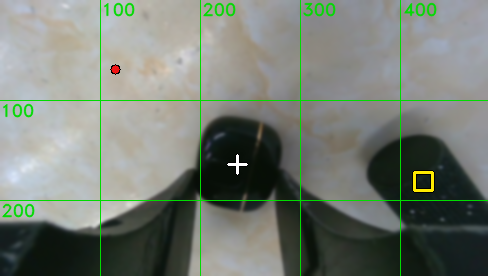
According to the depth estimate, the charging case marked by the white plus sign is 0.13 m from the camera.
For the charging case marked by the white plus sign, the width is 0.04 m.
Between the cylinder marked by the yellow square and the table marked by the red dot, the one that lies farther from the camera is the table.
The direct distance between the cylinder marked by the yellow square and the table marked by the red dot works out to 0.16 m.
